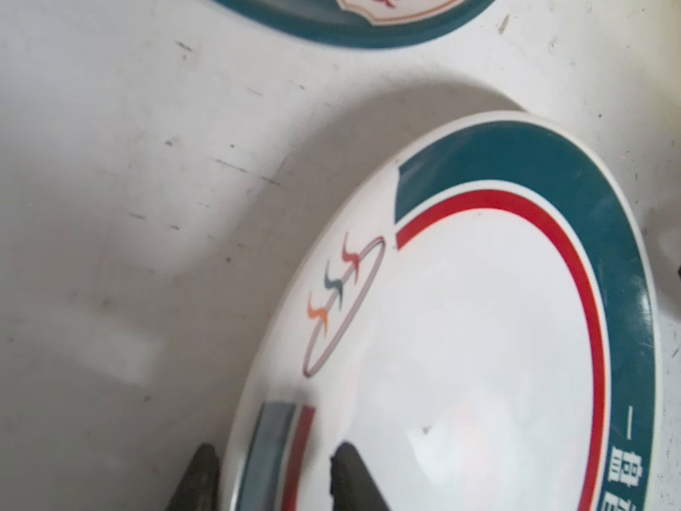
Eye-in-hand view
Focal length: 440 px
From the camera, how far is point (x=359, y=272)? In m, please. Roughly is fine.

0.10 m.

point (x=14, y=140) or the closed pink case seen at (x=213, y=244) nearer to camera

Closed pink case not visible.

